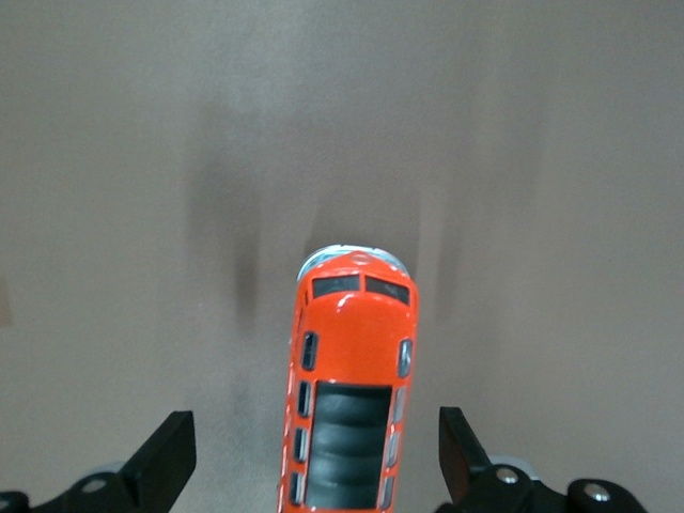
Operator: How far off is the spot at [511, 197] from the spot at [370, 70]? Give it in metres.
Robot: ~0.082 meters
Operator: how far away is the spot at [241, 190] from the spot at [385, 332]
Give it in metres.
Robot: ~0.087 meters
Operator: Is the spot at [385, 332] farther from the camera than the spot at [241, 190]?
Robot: no
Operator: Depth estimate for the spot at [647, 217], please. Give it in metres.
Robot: ~0.189 meters
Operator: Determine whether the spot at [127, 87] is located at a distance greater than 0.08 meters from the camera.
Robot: yes
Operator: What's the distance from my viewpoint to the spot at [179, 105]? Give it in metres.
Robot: ~0.168 meters
